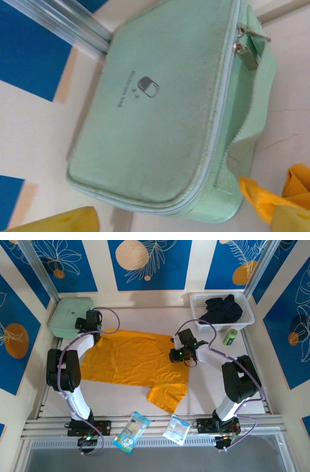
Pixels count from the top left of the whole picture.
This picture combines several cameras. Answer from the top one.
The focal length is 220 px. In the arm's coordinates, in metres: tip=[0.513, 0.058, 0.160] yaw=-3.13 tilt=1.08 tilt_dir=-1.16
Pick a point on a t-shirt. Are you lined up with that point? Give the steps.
T-shirt: at (262, 197)
Where the gripper would land, going straight down: (238, 228)
Error right in the image ~ 0.010 m
Error up in the image ~ 0.021 m
Image right, in the arm's axes = (cos(yaw), sin(yaw)) = (cos(-3.13), sin(-3.13)) = (-1.000, -0.012)
Image up, in the arm's axes = (-sin(yaw), cos(yaw)) = (0.012, -1.000)
Move = error right * image right + error up * image up = 0.010 * (-1.000, -0.012) + 0.021 * (0.012, -1.000) = (-0.010, -0.021) m
Target = tip + move = (0.513, 0.058) + (-0.010, -0.021) = (0.503, 0.037) m
Distance to move = sqrt((-0.010)**2 + (-0.021)**2) = 0.023 m
Lined up (within 0.02 m)? 0.023 >= 0.02, so no
